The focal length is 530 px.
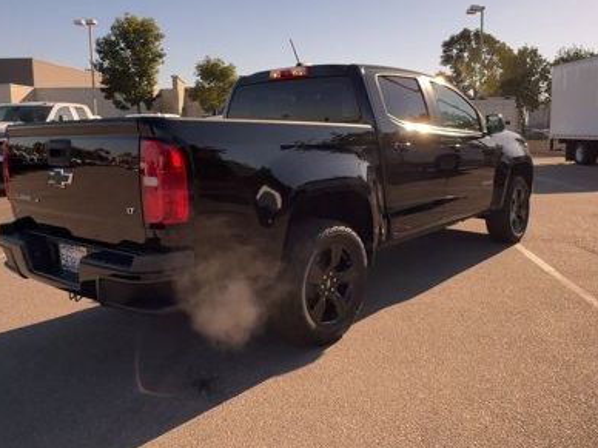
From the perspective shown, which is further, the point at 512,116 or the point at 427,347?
the point at 512,116

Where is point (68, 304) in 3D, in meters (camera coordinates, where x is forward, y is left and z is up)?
(4.97, 2.01, -0.69)

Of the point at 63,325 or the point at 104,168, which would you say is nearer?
the point at 104,168

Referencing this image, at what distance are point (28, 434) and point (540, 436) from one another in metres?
2.53

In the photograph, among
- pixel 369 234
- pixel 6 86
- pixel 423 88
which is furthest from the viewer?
pixel 6 86

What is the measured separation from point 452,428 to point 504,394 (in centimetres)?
49

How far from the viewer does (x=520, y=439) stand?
252 cm

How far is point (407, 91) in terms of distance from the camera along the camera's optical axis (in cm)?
479

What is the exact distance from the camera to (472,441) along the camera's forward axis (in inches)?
100

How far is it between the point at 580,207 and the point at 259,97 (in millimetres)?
7009

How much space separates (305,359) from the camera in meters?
3.60

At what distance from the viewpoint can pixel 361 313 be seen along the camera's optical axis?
4418 mm

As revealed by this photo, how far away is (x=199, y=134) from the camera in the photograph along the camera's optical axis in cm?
297

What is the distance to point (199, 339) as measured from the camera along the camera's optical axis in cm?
400

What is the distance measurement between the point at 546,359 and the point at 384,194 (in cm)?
172

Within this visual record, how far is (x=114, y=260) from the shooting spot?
9.63ft

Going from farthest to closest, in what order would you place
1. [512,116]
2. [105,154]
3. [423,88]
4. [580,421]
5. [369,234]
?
[512,116] → [423,88] → [369,234] → [105,154] → [580,421]

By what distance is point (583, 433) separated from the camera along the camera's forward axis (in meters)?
2.53

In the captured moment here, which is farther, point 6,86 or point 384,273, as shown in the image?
point 6,86

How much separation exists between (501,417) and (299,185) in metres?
1.79

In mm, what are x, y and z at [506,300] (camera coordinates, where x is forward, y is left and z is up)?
(4463, -1794, -666)

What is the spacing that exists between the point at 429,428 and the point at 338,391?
0.62 m

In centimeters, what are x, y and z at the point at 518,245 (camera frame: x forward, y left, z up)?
(649, -279, -28)
